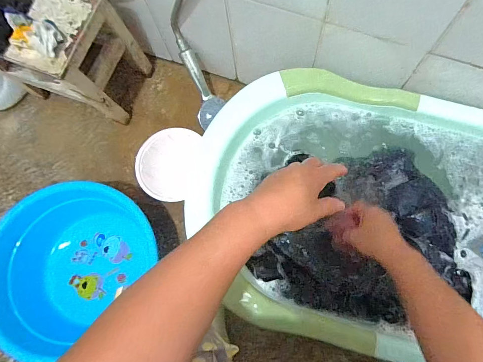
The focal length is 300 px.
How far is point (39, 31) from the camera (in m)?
0.545
